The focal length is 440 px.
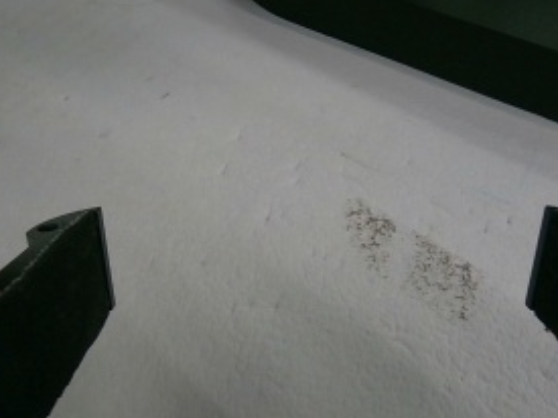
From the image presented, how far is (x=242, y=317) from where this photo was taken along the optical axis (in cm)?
13.7

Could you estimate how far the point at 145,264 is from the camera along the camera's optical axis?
0.482ft

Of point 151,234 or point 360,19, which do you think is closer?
point 151,234

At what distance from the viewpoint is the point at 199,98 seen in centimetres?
19.5

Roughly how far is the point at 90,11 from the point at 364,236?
19.4cm

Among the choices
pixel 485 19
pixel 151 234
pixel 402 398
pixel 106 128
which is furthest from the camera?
pixel 485 19

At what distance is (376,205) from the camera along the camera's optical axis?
0.533ft

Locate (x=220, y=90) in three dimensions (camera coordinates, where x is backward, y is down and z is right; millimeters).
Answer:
(-199, -54, -27)

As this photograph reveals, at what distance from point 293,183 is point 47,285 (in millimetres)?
108

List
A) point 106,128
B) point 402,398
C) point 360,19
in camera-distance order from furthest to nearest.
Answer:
point 360,19, point 106,128, point 402,398

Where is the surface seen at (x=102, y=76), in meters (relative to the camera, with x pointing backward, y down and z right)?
(-0.203, -0.062, -0.082)

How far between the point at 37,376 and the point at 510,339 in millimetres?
127

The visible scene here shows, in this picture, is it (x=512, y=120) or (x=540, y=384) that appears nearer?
(x=540, y=384)

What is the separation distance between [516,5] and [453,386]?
0.704ft

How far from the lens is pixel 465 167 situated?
174mm

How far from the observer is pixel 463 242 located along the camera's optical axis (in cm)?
15.4

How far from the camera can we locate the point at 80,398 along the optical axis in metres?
0.12

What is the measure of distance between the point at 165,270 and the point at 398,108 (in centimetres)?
12.0

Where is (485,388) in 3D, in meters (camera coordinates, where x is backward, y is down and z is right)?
(-0.125, 0.051, 0.059)

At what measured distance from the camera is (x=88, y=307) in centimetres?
8.5

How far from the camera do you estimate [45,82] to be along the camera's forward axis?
20.0cm

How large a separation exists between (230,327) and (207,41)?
5.88 inches

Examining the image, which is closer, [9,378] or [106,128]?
[9,378]
